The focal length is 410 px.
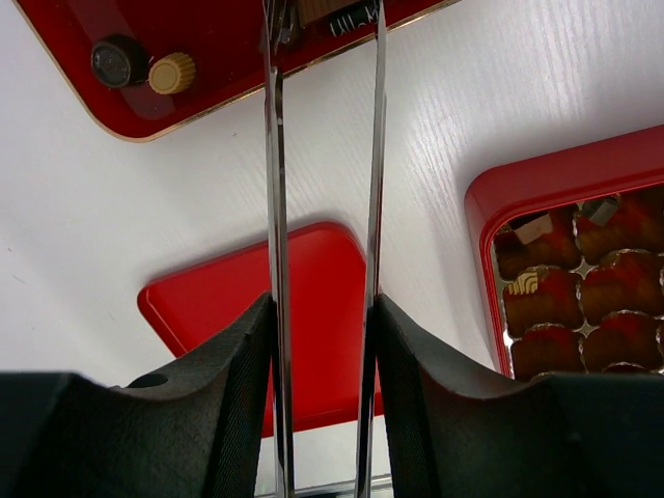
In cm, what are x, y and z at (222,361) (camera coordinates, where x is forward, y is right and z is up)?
(8.3, -2.3, -2.3)

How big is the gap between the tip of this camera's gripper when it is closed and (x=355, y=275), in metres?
0.141

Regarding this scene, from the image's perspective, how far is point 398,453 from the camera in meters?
0.088

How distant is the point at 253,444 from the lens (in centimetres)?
9.4

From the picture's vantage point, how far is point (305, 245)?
0.914ft

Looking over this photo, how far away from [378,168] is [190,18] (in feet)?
0.436

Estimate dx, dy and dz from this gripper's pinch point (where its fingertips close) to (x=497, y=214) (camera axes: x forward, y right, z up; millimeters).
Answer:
(53, 85, 37)

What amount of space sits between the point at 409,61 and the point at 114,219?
0.745ft

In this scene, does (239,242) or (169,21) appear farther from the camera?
(239,242)

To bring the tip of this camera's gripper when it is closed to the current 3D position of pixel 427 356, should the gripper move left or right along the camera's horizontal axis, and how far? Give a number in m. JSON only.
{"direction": "right", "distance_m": 0.024}

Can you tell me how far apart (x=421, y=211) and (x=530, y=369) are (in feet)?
0.437

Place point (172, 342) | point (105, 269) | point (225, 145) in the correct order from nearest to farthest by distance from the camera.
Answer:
point (225, 145)
point (105, 269)
point (172, 342)

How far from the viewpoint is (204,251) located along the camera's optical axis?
29.8cm

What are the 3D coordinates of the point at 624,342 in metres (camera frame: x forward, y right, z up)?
(0.260, 0.188, -0.059)

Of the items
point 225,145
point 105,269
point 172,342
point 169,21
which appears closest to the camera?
point 169,21

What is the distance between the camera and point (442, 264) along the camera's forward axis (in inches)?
11.05

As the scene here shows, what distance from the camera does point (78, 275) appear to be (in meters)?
0.325

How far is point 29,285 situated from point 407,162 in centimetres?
32.3

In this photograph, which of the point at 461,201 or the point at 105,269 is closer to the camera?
the point at 461,201

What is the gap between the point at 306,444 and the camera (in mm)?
405

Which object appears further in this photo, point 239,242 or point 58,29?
point 239,242

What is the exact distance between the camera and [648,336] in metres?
0.250

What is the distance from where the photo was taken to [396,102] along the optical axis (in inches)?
9.05

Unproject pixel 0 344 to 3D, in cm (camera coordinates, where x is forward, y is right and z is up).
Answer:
(38.0, -31.4, -8.8)

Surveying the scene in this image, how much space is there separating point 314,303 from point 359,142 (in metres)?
0.126

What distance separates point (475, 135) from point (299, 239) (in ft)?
0.418

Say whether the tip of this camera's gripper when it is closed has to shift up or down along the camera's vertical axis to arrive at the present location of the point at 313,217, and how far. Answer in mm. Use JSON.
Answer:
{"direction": "up", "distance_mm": 41}
